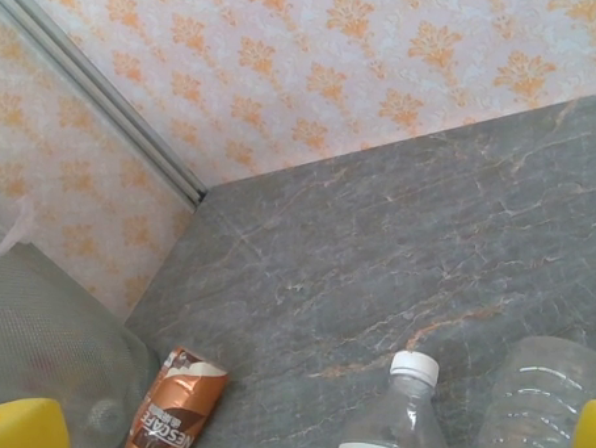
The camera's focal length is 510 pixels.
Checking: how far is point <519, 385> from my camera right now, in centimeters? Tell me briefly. The range from the camera to point <519, 385> is 27.2cm.
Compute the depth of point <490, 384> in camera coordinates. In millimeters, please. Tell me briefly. Point <490, 384> lies at roughly 347mm from the camera.
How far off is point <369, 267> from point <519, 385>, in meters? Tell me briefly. The distance separating point <519, 385> and point <369, 267> is roughly 0.240m.
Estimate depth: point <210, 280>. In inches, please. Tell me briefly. Point <210, 280> sits 25.8in from the camera.
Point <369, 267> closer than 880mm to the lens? Yep.
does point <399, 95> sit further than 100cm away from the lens Nope.
